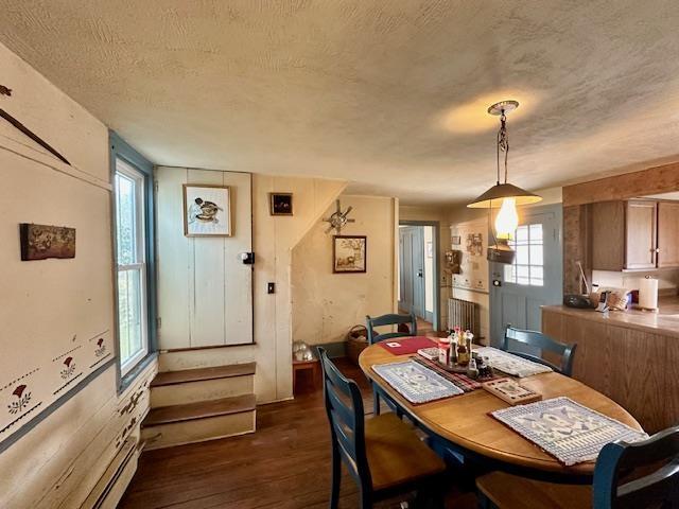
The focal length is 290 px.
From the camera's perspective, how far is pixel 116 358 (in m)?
1.80

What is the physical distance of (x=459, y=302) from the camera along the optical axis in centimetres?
479

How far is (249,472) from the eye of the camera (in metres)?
1.97

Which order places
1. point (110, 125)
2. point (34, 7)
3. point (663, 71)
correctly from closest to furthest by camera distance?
point (34, 7) → point (663, 71) → point (110, 125)

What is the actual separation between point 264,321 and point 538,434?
230cm

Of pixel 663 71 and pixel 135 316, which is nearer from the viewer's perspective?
pixel 663 71

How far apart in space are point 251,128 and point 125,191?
1290 millimetres

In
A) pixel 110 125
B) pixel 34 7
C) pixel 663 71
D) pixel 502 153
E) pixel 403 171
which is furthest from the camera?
pixel 403 171

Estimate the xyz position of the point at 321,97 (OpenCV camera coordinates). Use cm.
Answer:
(-8, -75, 138)

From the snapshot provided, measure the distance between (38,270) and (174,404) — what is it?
172 centimetres

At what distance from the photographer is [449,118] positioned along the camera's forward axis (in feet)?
5.26

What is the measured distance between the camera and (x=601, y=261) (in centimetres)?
317

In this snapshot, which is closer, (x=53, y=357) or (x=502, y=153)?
(x=53, y=357)

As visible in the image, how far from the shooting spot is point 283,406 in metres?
2.79

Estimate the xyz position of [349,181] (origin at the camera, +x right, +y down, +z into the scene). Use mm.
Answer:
(109, -783, 3105)

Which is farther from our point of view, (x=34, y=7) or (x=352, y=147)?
(x=352, y=147)

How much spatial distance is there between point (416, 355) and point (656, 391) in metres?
2.00

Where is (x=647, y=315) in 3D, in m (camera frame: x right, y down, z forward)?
(2.83, 0.56, 2.65)

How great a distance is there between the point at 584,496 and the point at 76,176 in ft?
8.64

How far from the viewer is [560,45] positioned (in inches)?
40.2

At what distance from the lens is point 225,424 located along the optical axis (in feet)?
7.77

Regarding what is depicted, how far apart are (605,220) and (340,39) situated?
11.8ft

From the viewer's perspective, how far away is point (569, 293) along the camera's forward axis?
3326 millimetres
